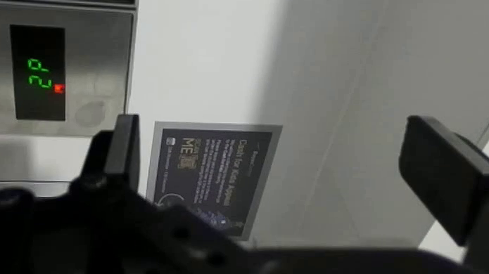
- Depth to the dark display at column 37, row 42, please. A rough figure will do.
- Close to 24 centimetres.
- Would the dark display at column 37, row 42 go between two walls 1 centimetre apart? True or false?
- False
